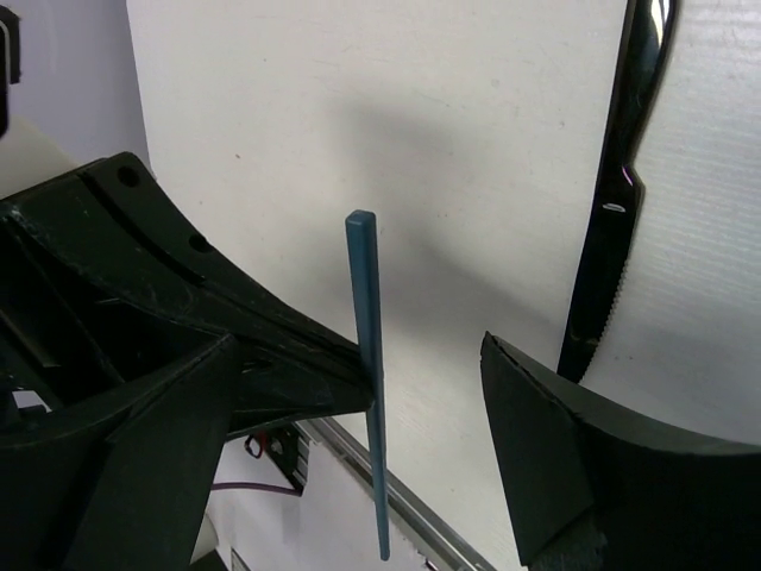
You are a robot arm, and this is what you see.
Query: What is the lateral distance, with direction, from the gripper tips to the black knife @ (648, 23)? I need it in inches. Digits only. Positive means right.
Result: +4.1
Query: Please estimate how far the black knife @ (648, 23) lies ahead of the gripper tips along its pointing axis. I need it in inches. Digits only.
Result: 4.1
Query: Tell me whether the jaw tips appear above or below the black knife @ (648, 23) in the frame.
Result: below
